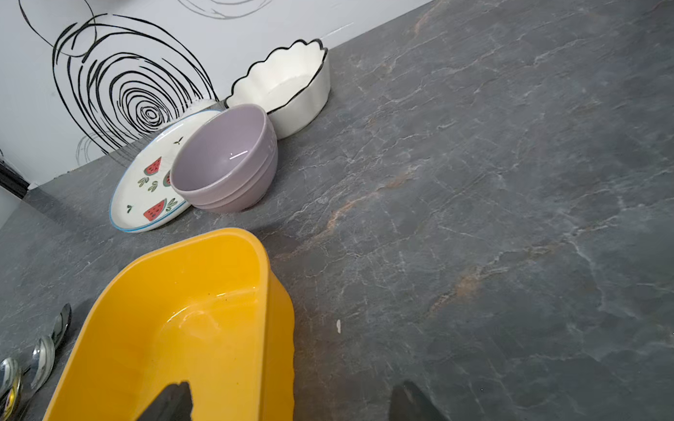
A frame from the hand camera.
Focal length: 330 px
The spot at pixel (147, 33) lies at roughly 489 millimetres from the camera.
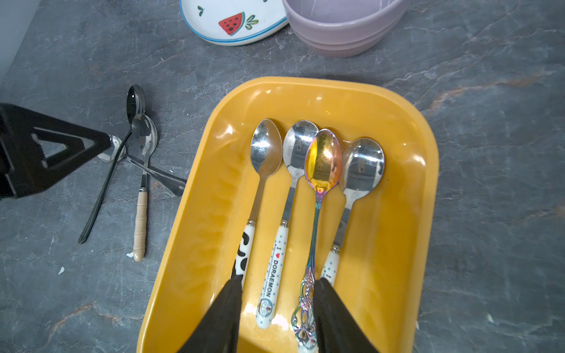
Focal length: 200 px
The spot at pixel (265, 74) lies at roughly 239 millimetres from the camera.
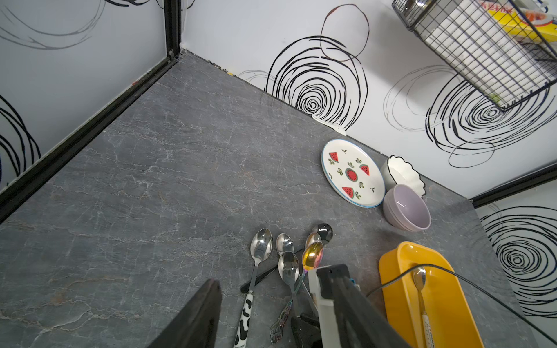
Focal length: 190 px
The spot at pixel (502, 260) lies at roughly 665 millimetres from the camera.
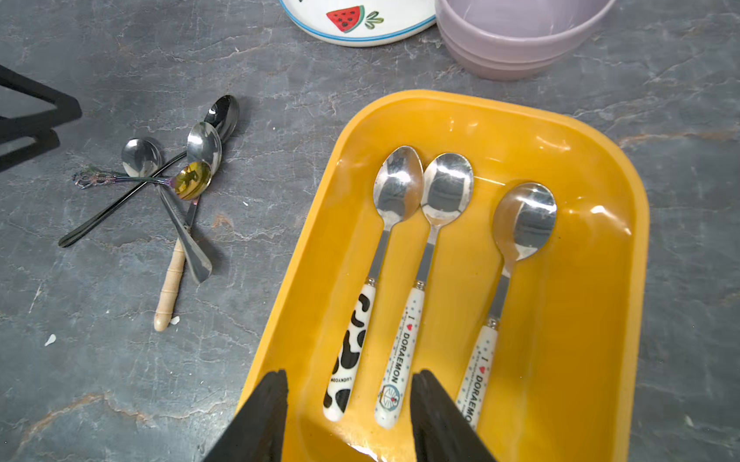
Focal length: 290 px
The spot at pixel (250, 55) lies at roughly 290 millimetres from the camera.
